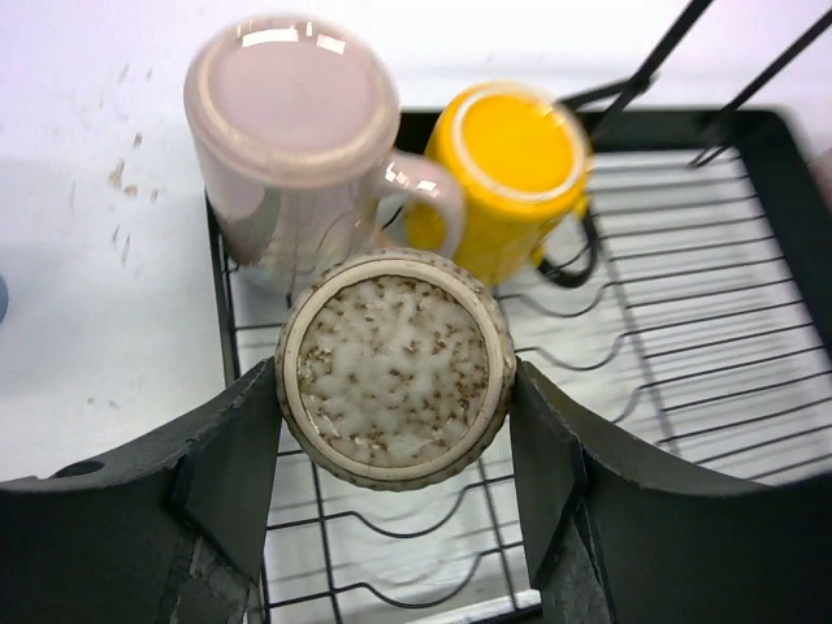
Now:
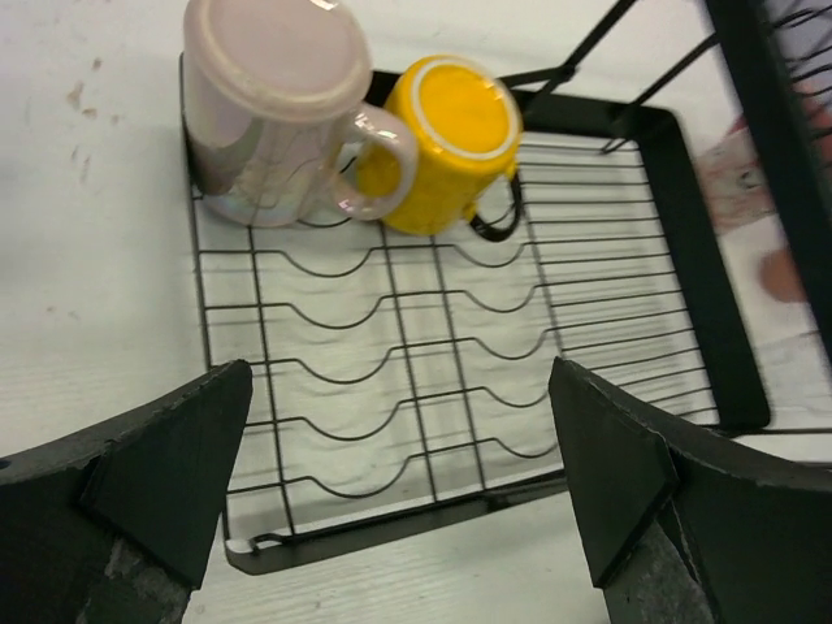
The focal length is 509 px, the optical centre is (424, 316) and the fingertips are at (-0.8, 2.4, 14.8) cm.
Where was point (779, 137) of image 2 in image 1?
out of view
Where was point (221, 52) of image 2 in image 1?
[222, 120]
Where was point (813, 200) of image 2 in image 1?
out of view
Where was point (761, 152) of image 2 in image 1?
out of view
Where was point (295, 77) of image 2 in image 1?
[308, 135]
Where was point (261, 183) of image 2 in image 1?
[294, 251]
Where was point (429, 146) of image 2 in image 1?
[477, 192]
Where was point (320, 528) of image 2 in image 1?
out of view
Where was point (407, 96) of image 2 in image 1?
[448, 137]
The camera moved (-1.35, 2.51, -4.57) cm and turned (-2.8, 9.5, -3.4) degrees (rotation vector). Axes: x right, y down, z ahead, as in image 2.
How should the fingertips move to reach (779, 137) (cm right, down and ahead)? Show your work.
Same point in image 1: out of view, so can't triangulate
Estimated depth ≈ 17.6 cm
Right of the camera ≈ 12.5 cm
Down from the camera ≈ -6.3 cm
From the fingertips = (right, down, depth) − fingertips = (12.5, -6.3, 17.6) − (-0.8, 2.4, 14.8) = (13.3, -8.7, 2.8) cm
Would closing now pinch that exact spot? no
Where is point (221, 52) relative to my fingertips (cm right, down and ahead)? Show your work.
Same point in image 1: (222, 120)
Lens distortion: small
With the camera's turn undone = (222, 120) rotated by (2.8, -9.5, 3.4) degrees = (125, 57)
Parallax in x = 125 − 221 = -96 px
Pixels from centre = 125 − 424 = -299 px
Depth = (focal length × move right − pixels from centre × move ahead) / parallax = (509 × (-1.35) − (-299) × (-4.57)) / (-96) = (-687.15 − 1366.43) / (-96) = -2053.58 / (-96) = 21.4 cm
Right of the camera ≈ -8.7 cm
Down from the camera ≈ -11.2 cm
From the fingertips = (right, down, depth) − fingertips = (-8.7, -11.2, 21.4) − (-0.8, 2.4, 14.8) = (-7.9, -13.6, 6.6) cm
Would closing now pinch that exact spot? no
